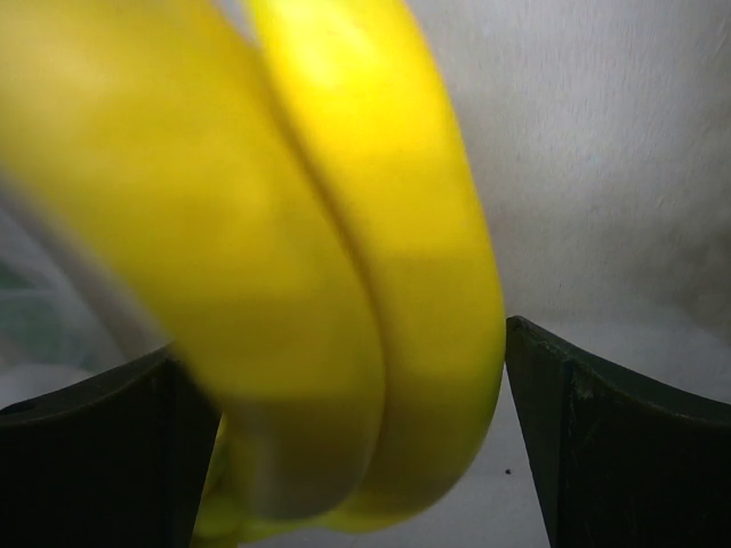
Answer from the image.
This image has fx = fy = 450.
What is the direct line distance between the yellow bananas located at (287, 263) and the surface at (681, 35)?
13.7 cm
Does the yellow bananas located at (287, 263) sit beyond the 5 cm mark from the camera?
yes
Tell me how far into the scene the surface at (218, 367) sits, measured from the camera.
10.4 cm
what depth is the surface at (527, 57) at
14.2 cm
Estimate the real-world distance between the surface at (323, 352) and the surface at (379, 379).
2.0 cm
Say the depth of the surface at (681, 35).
13.3 cm
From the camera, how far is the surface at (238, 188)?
9.1 cm
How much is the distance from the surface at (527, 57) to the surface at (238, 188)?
10.6 cm
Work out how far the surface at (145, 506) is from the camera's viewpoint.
9.0 cm
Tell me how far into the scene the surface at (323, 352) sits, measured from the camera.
10.4 cm
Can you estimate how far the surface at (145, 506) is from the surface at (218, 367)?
3.1 cm
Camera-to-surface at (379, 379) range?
11.6 cm
